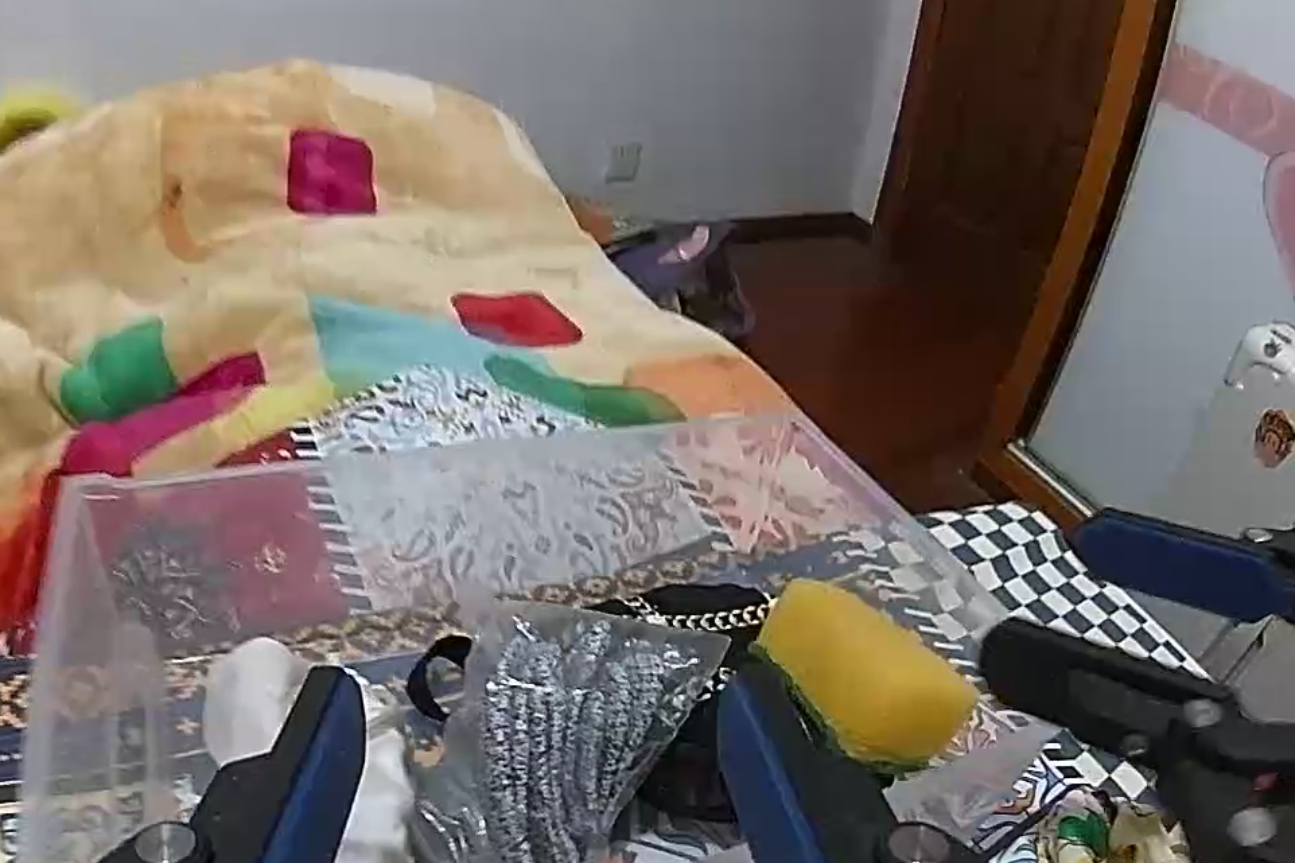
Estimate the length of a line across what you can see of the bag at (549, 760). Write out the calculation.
Real size ≈ 5.0 cm
Edge pixels: (446, 719), (635, 795)
Size in the image = √((635 − 446)² + (795 − 719)²) = 204 px
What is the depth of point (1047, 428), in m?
1.257
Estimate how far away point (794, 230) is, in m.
2.212
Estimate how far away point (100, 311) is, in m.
0.576
